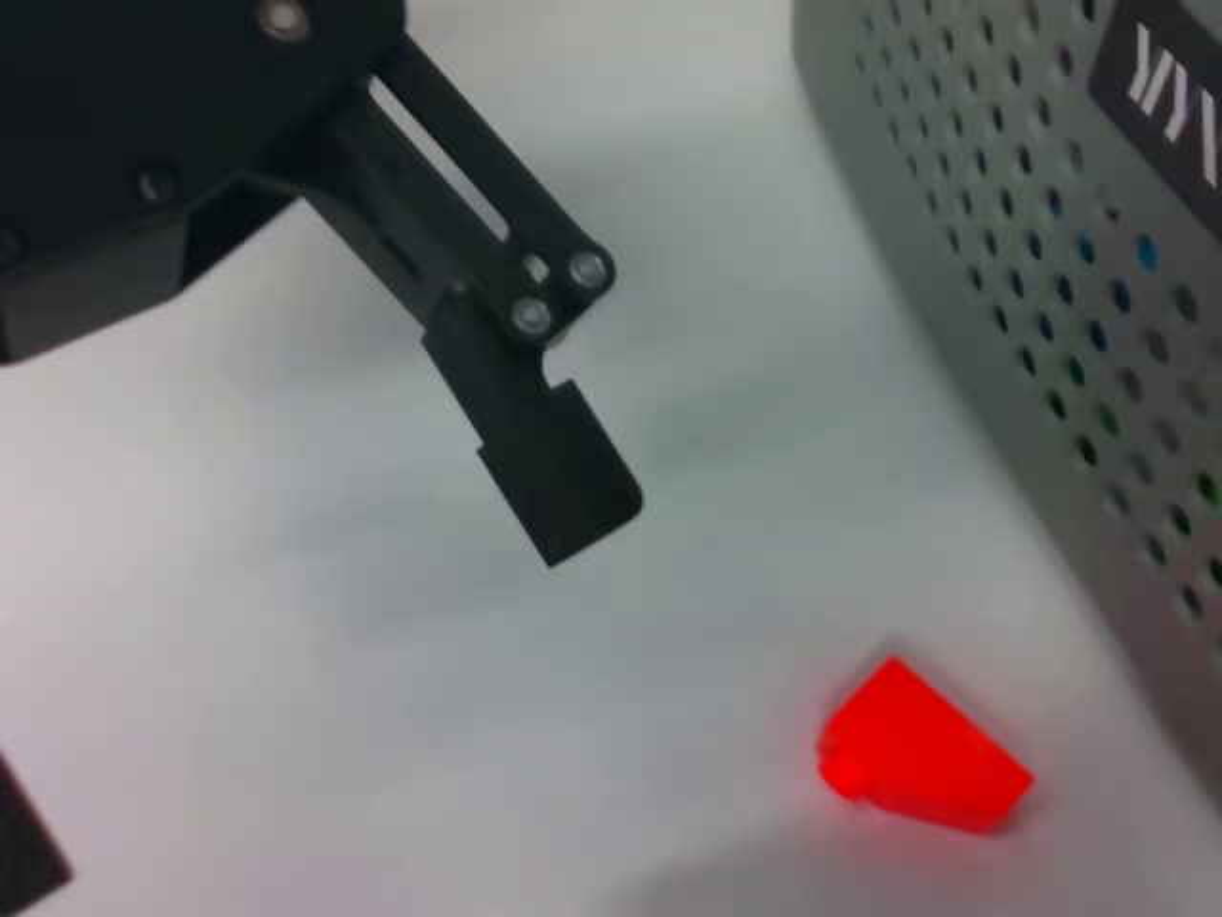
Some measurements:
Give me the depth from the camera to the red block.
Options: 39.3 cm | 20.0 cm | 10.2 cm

20.0 cm

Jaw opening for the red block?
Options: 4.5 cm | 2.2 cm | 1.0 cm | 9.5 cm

2.2 cm

